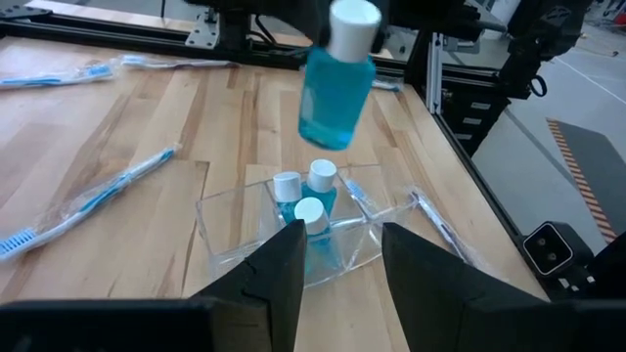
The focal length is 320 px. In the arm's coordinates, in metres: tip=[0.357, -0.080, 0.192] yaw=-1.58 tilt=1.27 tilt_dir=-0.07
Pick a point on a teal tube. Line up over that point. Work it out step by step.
Teal tube: pixel (336, 75)
Where the gripper would land: below the picture
Gap right in the picture ≈ -0.005 m
Gap up in the picture ≈ 0.079 m
Picture right, in the arm's axes = (cos(yaw), sin(yaw)) = (cos(-1.58), sin(-1.58)) = (-0.009, -1.000)
Picture up, in the arm's axes = (-sin(yaw), cos(yaw)) = (1.000, -0.009)
Move = gap right × picture right + gap up × picture up = -0.005 × (-0.009, -1.000) + 0.079 × (1.000, -0.009) = (0.079, 0.004) m
New position = tip + move = (0.357, -0.080) + (0.079, 0.004) = (0.436, -0.076) m
Length of the move = √(0.079² + 0.004²) = 0.079 m
Lined up before the move (within 0.02 m)? 0.079 ≥ 0.02, so no
